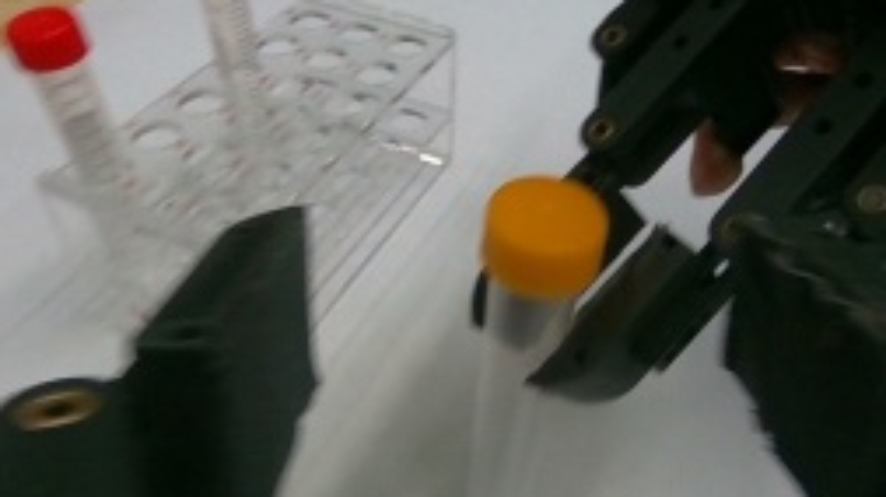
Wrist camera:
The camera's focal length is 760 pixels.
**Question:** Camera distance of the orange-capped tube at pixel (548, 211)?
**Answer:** 13.0 cm

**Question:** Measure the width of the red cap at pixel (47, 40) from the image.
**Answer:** 1.8 cm

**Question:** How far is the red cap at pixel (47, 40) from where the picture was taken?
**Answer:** 21.2 cm

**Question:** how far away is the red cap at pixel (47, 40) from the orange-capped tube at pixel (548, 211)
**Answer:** 16.2 cm

